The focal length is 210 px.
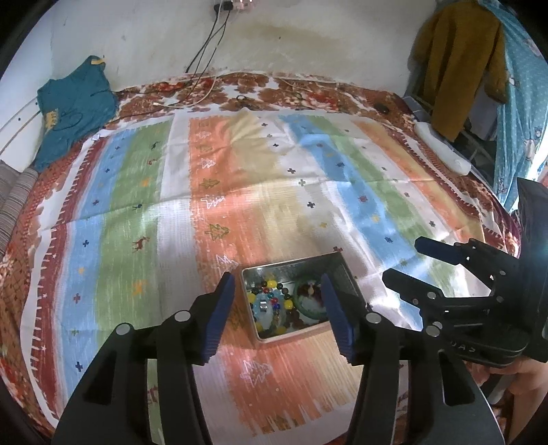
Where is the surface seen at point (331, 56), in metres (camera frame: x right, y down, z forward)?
(0.288, -0.902, 0.823)

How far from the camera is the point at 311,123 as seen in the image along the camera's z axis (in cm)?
68.1

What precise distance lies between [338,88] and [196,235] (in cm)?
105.7

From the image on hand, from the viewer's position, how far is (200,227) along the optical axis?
0.348m

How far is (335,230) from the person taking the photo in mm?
384

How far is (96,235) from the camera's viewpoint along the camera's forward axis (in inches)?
11.33

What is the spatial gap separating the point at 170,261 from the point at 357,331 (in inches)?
11.64

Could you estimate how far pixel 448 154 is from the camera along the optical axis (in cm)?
73.9

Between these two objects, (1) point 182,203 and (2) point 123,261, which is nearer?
(2) point 123,261

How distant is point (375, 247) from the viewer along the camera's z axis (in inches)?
14.95

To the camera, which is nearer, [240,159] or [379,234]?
[379,234]

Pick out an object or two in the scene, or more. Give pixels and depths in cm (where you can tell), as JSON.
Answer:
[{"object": "small metal tin", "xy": [334, 262], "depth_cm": 29.3}, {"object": "teal shirt", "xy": [74, 106]}, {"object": "multicoloured bead bracelet", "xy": [271, 303]}, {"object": "striped cloth", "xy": [240, 192], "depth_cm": 39.7}, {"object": "green bangle", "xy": [311, 315]}]

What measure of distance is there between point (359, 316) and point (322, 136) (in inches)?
25.50

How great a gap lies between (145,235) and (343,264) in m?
0.323

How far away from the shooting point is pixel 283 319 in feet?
0.885

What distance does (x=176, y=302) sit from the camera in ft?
0.833

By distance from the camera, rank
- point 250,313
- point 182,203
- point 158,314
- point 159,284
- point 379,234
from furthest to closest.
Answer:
point 379,234 > point 182,203 > point 159,284 > point 158,314 > point 250,313

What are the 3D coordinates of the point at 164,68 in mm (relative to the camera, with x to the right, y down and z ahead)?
(-531, -739, 674)
